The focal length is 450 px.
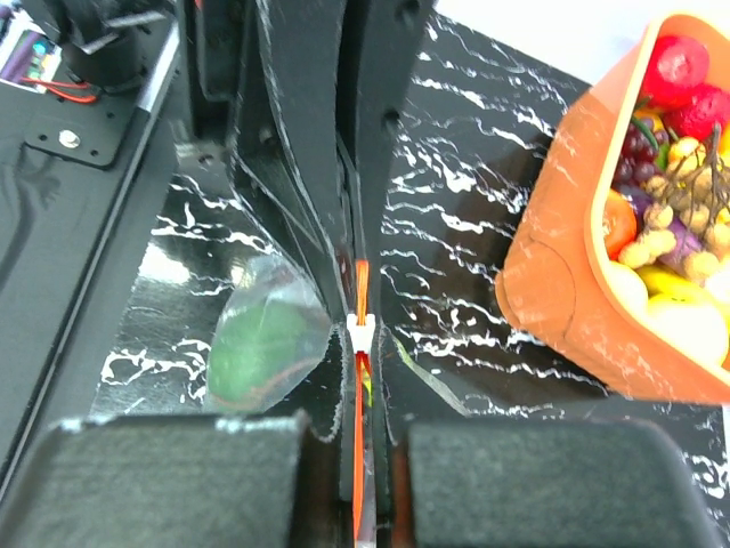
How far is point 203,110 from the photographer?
0.162 m

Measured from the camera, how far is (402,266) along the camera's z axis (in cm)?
46.8

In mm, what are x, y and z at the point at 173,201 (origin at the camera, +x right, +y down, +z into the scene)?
(-179, -71, 407)

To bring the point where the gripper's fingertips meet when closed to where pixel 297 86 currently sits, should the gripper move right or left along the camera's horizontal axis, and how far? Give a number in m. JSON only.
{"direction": "left", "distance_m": 0.018}

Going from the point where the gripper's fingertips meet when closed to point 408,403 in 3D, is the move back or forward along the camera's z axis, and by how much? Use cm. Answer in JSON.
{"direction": "back", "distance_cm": 6.5}

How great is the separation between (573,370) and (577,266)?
0.196 m

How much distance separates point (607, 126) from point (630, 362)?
0.218 metres

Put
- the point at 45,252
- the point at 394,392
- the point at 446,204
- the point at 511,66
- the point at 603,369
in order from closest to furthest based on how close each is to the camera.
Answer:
the point at 394,392
the point at 45,252
the point at 603,369
the point at 446,204
the point at 511,66

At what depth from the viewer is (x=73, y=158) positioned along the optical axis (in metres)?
0.380

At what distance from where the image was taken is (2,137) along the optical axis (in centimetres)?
37.0

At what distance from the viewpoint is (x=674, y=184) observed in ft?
1.404

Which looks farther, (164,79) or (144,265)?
(164,79)

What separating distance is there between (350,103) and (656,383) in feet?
1.387

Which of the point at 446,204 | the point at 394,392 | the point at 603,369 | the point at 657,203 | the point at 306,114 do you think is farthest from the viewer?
the point at 446,204

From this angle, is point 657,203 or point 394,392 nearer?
point 394,392

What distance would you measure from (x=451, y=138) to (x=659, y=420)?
0.419m

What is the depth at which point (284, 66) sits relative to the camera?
0.380 feet

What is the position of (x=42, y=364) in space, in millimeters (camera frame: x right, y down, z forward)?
(-253, 66, 342)

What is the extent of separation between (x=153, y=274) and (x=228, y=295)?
0.065 meters

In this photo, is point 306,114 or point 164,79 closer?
point 306,114

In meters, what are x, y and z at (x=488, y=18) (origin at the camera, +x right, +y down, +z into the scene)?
(0.164, -0.358, 0.609)

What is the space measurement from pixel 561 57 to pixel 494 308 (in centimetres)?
40.6

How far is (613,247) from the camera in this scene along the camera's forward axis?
39.6 cm

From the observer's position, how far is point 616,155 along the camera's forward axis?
14.47 inches

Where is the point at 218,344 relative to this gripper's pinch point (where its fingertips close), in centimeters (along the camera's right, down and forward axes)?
(-12.4, 3.5, 22.1)

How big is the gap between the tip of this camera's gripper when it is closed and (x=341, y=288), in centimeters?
2.0

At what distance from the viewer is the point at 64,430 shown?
0.110 ft
